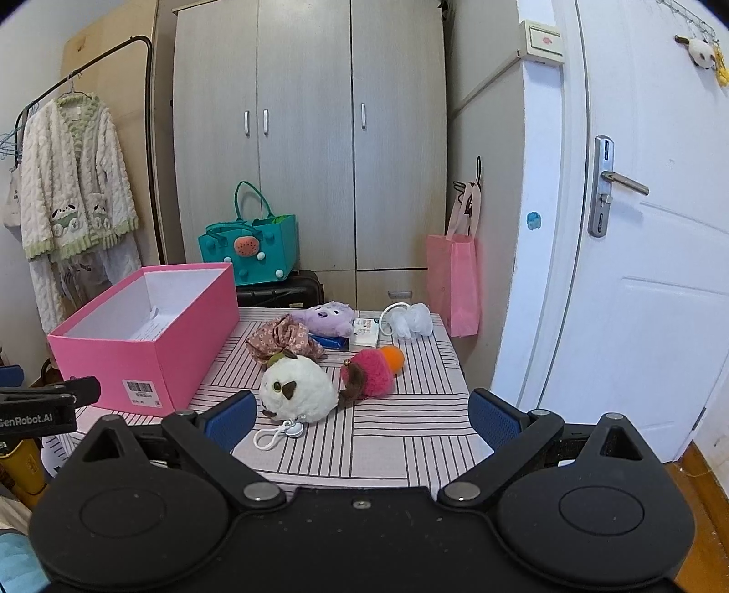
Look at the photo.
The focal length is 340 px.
(1) Compute the depth of the striped tablecloth @ (x=410, y=429) in camera coordinates. I need it in mm.
Solution: The striped tablecloth @ (x=410, y=429) appears at a camera distance of 364 mm.
(2) Compute the depth of the point at (x=319, y=212) in camera coordinates. I need it in mm.
Solution: The point at (x=319, y=212) appears at a camera distance of 1222 mm.
(3) Compute the depth of the point at (x=283, y=164) in camera coordinates. I need it in mm.
Solution: The point at (x=283, y=164) appears at a camera distance of 1135 mm.
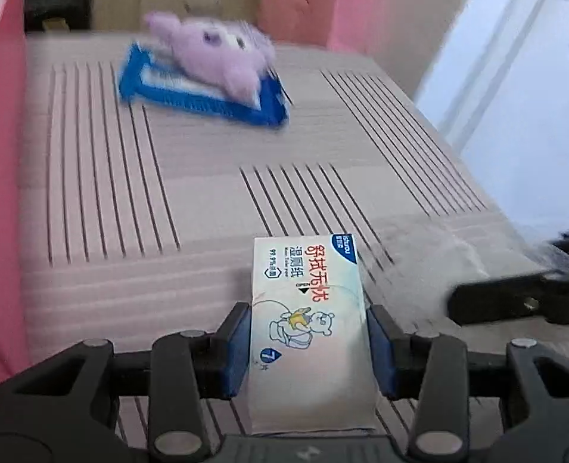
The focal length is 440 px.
(4) Compute the depth of the blue packet @ (x=205, y=92) in camera coordinates. I need it in mm.
Solution: The blue packet @ (x=205, y=92) appears at a camera distance of 305 mm.
(5) Compute the depth of the purple plush @ (x=217, y=50) in camera coordinates. I need it in mm.
Solution: The purple plush @ (x=217, y=50) appears at a camera distance of 295 mm.
(6) Compute the depth of the point at (x=310, y=243) in camera coordinates. I need it in mm.
Solution: The point at (x=310, y=243) appears at a camera distance of 174 mm.
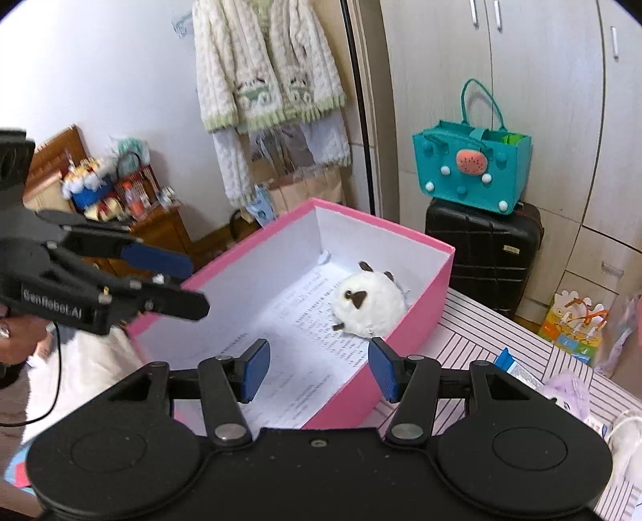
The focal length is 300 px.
(7) Compute the depth of the point at (x=519, y=374) in camera coordinates. I need it in mm.
Solution: The point at (x=519, y=374) appears at a camera distance of 254 mm.
(8) Compute the depth of the point at (x=315, y=252) in camera coordinates. I need it in mm.
Solution: The point at (x=315, y=252) appears at a camera distance of 441 mm.
(9) Compute the depth of the point at (x=550, y=370) in camera coordinates. I need it in mm.
Solution: The point at (x=550, y=370) appears at a camera distance of 261 mm.
